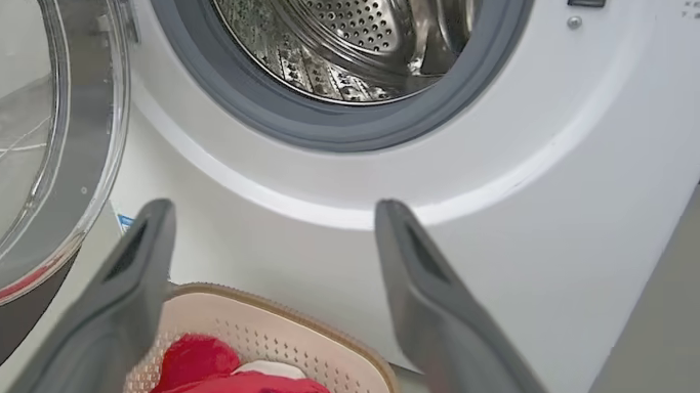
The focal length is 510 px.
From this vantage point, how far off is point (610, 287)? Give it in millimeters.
462

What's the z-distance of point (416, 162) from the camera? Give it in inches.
18.6

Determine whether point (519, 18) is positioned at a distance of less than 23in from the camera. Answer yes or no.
Yes

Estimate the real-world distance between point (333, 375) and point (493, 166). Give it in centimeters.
27.9

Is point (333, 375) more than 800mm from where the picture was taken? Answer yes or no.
No

